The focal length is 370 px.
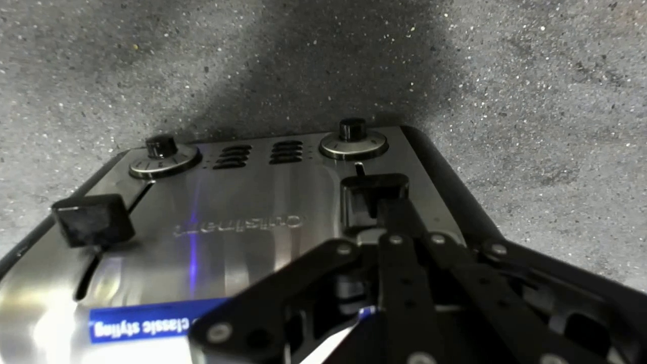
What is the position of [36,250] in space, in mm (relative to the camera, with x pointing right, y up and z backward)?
(-148, -34, -190)

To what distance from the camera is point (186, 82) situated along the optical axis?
0.288m

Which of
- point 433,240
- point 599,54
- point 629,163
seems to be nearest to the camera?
point 433,240

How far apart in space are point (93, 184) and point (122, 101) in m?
0.078

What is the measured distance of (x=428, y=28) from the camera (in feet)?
0.910

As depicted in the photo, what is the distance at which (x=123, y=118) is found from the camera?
301 millimetres

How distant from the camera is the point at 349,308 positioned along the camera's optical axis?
12.3 centimetres

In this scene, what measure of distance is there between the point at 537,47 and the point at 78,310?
34.4 centimetres

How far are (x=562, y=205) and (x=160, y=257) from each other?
0.366 m

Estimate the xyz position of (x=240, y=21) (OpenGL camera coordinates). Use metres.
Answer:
(-0.062, 0.118, -0.269)

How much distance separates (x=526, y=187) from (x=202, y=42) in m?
0.313

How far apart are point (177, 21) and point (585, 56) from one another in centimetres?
31.6

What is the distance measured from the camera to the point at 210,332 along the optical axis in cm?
8.5

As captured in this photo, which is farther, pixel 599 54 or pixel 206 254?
pixel 599 54

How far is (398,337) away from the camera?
0.075 m

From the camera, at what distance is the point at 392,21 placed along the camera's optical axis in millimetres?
273

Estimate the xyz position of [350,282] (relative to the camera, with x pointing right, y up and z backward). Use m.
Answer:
(0.008, -0.032, -0.120)

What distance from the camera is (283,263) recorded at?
0.565 feet

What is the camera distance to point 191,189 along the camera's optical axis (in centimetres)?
23.1

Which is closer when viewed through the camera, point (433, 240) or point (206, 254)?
point (433, 240)

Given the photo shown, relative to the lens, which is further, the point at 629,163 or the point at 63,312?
the point at 629,163

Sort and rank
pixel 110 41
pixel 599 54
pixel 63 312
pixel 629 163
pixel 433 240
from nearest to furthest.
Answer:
pixel 433 240
pixel 63 312
pixel 110 41
pixel 599 54
pixel 629 163

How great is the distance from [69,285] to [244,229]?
3.22 inches
